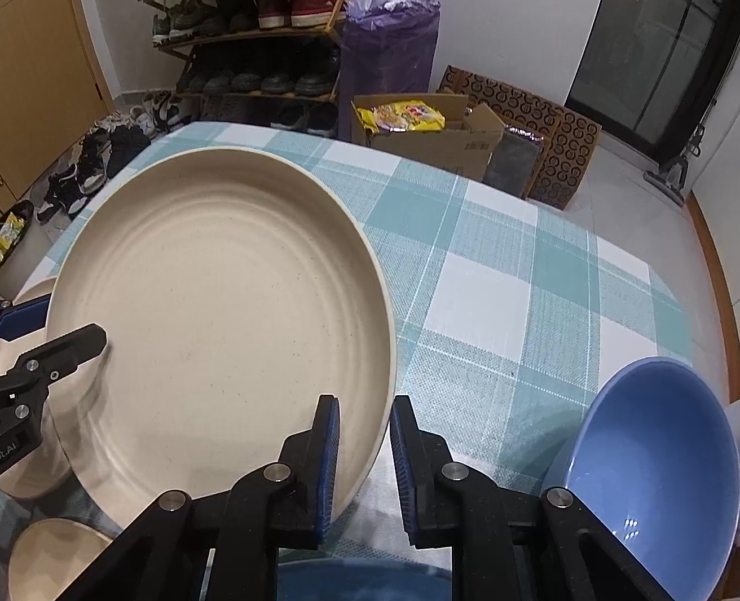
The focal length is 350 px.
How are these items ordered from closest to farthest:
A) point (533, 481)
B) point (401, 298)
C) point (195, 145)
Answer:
point (533, 481) → point (401, 298) → point (195, 145)

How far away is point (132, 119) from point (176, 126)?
0.726 ft

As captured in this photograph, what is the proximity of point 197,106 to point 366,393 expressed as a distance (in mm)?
1428

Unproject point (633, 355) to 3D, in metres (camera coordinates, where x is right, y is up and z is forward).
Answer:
(0.233, -0.044, 0.237)

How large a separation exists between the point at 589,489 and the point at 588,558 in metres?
0.18

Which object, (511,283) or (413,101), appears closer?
(511,283)

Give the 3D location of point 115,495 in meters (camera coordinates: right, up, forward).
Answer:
(-0.128, -0.096, 0.118)

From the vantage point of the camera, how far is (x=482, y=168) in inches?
30.40

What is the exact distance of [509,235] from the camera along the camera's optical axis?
11.62 inches

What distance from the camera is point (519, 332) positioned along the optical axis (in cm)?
24.3

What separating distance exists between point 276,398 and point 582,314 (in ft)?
0.82

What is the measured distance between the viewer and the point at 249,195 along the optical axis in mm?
159

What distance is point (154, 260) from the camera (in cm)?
15.8

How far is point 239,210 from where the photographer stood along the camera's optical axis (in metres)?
0.16

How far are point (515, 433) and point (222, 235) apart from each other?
212 millimetres

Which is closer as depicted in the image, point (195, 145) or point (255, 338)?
point (255, 338)

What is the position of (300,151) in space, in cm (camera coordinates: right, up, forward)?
(-7.4, 16.2, 34.4)

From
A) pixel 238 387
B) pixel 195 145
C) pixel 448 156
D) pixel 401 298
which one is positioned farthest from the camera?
pixel 448 156

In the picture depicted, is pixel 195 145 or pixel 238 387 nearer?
pixel 238 387

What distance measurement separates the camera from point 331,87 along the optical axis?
2.705 ft

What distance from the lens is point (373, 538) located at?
166 millimetres

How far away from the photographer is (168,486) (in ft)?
0.42

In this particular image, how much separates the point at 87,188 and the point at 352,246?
52.62 inches
